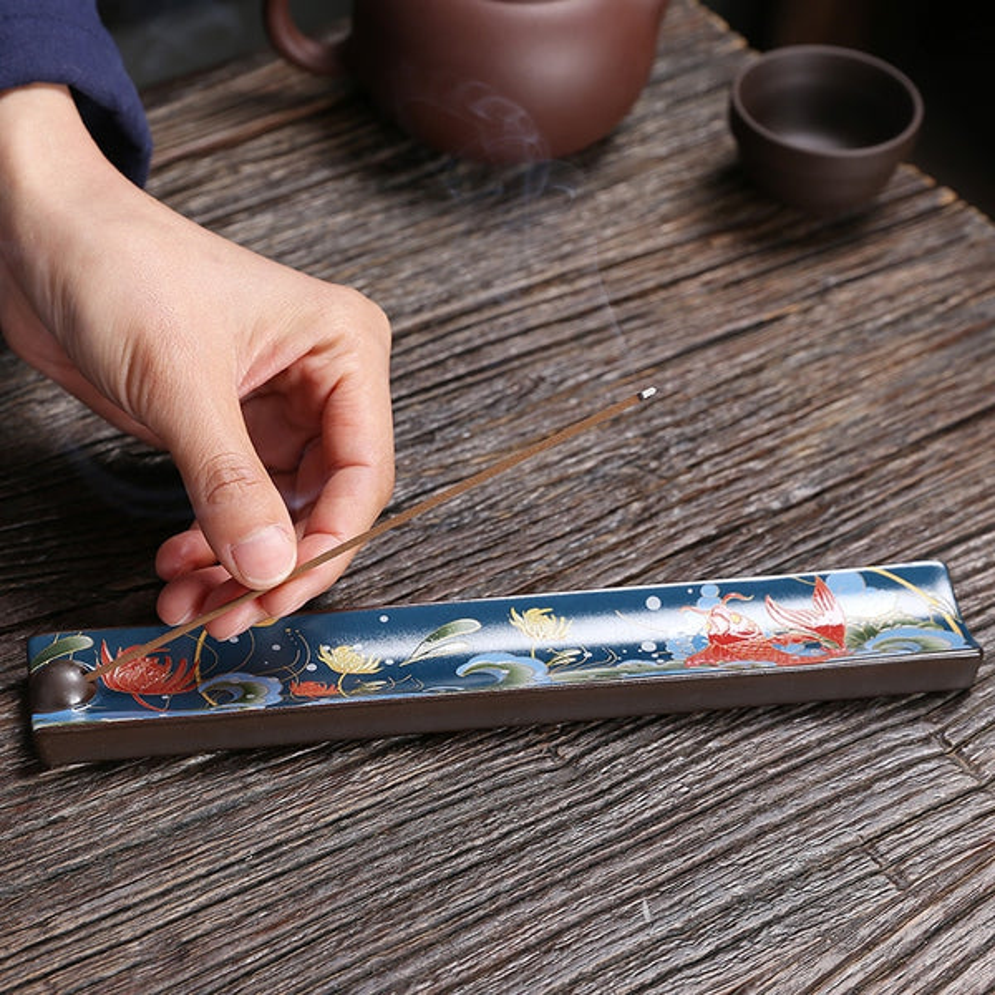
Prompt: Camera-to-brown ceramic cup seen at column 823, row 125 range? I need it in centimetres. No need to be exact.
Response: 64 cm

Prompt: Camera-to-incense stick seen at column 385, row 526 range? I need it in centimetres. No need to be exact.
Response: 46 cm

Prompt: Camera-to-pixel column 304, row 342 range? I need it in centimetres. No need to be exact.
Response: 50 cm

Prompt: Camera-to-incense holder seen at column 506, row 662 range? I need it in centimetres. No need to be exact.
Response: 46 cm

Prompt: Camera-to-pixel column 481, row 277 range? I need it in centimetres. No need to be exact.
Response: 59 cm

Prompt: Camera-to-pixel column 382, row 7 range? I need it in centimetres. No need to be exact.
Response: 58 cm

